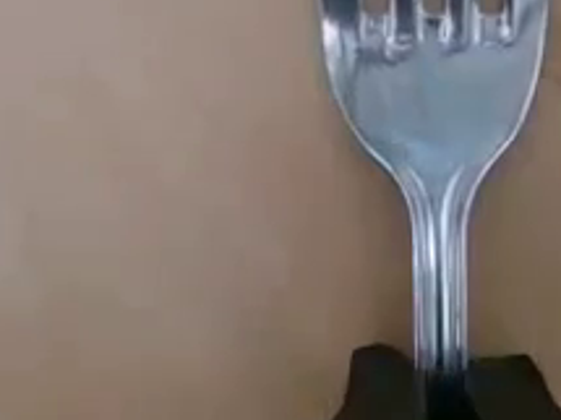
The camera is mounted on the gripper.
Input: What is the distance between the fork @ column 434, row 53 and the surface at column 84, row 199, measured point to point?
(A) 0.01 metres (B) 0.02 metres (C) 0.04 metres (D) 0.09 metres
Output: C
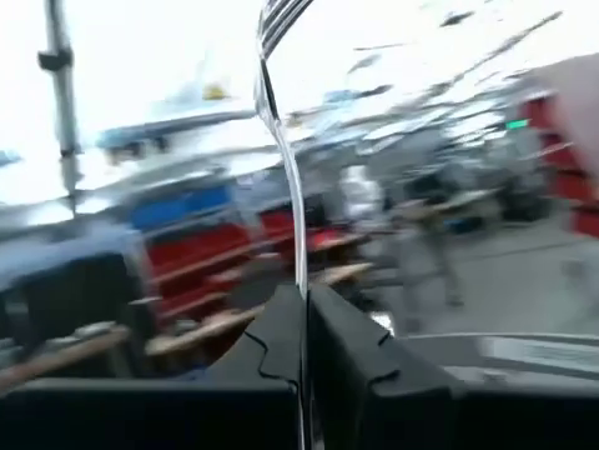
Input: What is the distance between the surface at column 585, row 148 and the surface at column 506, row 313, measured point to point?
(A) 1.35 metres (B) 0.90 metres
Output: A
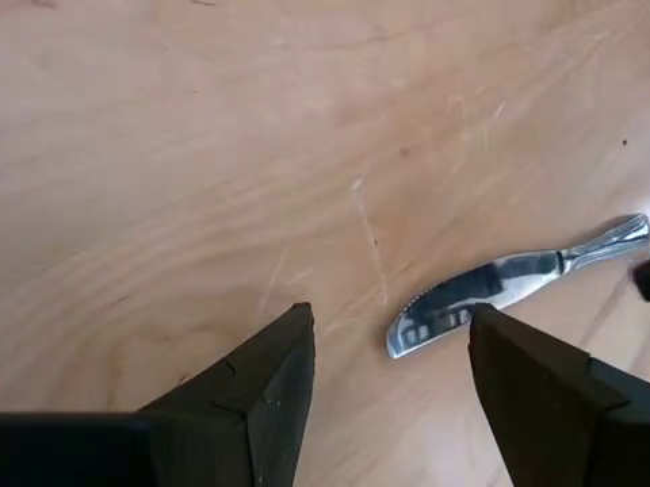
Input: What is the distance between the silver knife @ column 508, row 283 and the surface at column 317, row 88, measured point to point?
(A) 0.06 metres (B) 0.28 metres (C) 0.10 metres (D) 0.17 metres
Output: C
